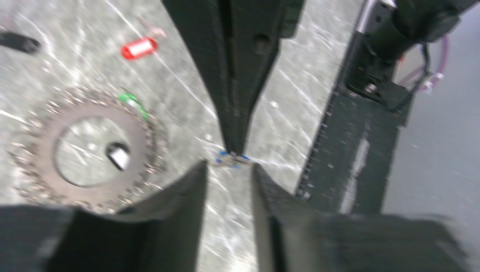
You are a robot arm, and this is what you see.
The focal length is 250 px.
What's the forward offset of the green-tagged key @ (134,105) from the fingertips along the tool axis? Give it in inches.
5.9 in
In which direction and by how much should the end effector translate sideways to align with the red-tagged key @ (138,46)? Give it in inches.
Left: 5.4 in
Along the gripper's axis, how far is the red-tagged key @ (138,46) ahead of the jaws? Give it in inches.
9.1 in
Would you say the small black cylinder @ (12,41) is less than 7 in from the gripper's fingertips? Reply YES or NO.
NO
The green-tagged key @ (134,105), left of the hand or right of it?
Left
